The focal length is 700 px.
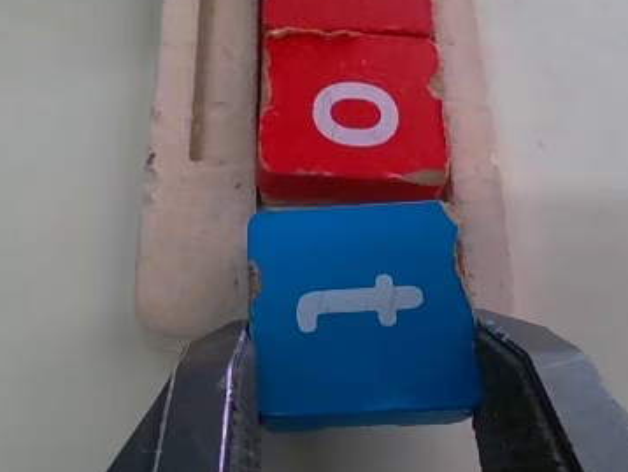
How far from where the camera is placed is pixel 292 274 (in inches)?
3.76

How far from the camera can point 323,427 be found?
87 mm

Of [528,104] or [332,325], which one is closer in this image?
[332,325]

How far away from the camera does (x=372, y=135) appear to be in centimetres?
11.2

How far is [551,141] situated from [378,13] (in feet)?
0.13

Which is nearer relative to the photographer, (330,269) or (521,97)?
(330,269)

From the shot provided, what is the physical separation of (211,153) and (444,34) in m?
0.05

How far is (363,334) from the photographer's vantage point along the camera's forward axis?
0.09 metres

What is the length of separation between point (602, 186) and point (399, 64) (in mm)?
41

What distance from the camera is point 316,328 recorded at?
91mm

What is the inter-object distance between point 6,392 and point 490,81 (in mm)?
99

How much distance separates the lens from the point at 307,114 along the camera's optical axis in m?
0.11

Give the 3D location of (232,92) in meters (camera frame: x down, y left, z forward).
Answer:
(-0.024, 0.014, 0.121)

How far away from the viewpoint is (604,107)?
0.13 metres

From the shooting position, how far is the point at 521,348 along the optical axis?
0.08 meters

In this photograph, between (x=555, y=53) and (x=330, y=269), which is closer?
(x=330, y=269)

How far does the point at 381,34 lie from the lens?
12.2 cm

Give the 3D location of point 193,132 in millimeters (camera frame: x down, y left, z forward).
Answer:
(-17, 20, 117)

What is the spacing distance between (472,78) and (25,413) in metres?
0.09

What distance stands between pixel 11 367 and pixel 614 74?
12.0 centimetres

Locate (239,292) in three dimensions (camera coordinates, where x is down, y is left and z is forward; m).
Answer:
(0.009, 0.011, 0.104)
